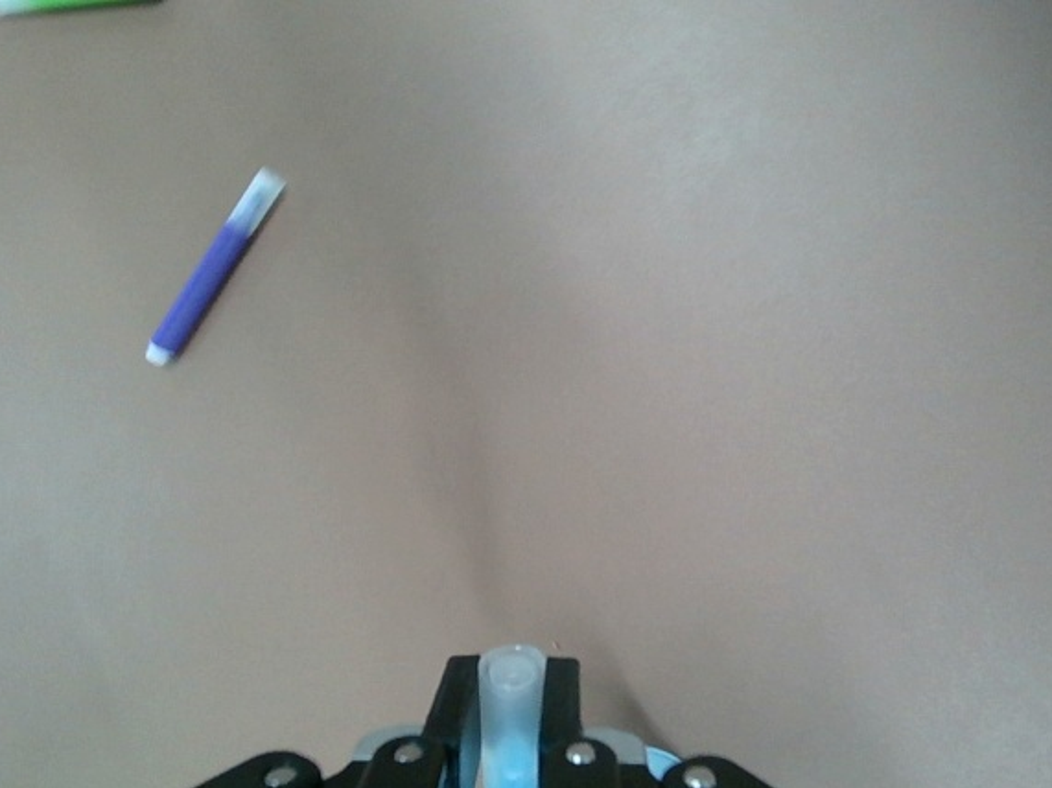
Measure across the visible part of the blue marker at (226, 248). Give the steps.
Actual span ≈ 13.6 cm
Edges: (154, 363), (275, 173)
Apparent span = sqrt((275 - 154)^2 + (363 - 173)^2) = 225 px
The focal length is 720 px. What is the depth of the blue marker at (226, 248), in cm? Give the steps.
Distance = focal length * actual span / apparent span = 720 * 13.6 / 225 = 43.5 cm
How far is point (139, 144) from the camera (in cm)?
43.9
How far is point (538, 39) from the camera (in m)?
0.373
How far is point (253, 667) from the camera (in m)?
0.431
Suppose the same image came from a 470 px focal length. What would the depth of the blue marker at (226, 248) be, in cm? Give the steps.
Distance = focal length * actual span / apparent span = 470 * 13.6 / 225 = 28.4 cm
